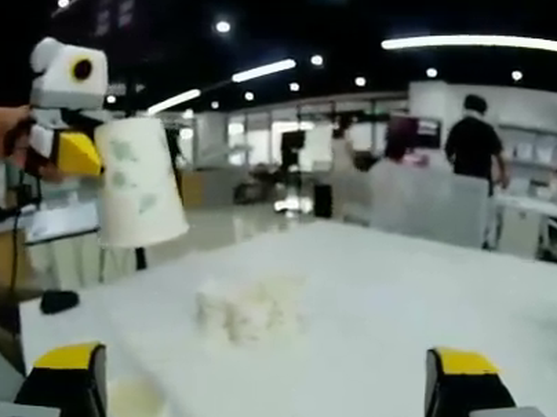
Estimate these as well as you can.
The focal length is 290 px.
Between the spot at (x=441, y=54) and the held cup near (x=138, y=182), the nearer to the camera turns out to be the held cup near (x=138, y=182).
